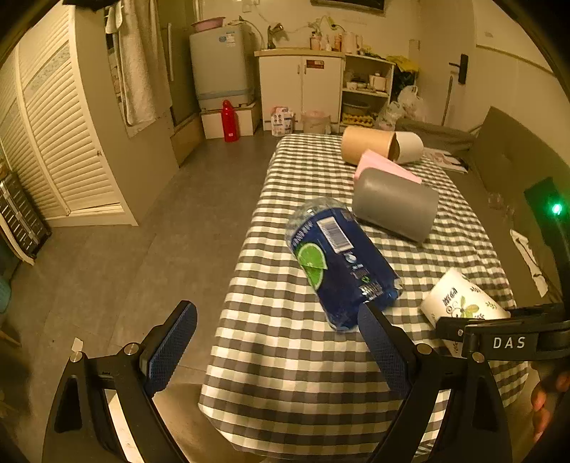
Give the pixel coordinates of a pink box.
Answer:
(385, 166)

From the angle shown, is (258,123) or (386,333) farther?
(258,123)

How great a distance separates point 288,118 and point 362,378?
1928 millimetres

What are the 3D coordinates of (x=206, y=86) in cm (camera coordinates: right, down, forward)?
(-60.4, -135.9, 146.1)

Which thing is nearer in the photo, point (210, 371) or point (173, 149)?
point (210, 371)

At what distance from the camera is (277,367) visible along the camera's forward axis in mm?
160

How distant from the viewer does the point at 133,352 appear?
65 mm

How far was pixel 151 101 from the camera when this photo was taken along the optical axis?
34.34 inches

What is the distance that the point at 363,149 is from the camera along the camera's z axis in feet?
1.05

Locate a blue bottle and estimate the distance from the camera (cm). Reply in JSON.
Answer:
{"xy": [338, 260], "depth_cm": 15.6}

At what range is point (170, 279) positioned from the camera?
82.8cm

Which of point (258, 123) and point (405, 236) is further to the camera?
point (258, 123)

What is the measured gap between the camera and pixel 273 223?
0.905 ft

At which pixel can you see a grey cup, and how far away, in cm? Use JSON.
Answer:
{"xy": [395, 203], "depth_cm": 21.9}

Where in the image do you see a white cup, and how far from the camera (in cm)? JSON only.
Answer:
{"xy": [410, 146], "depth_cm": 34.7}

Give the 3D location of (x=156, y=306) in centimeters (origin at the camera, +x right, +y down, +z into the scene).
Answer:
(-46.6, 24.6, 74.0)

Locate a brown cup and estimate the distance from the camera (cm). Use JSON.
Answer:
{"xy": [367, 144], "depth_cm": 31.4}

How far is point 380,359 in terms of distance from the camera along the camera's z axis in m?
0.08

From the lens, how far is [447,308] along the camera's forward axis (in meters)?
0.14

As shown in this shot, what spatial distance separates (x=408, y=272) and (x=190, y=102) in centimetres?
201.7

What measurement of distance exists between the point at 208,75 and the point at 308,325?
2007mm

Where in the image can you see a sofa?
(506,160)

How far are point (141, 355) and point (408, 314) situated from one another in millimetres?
220
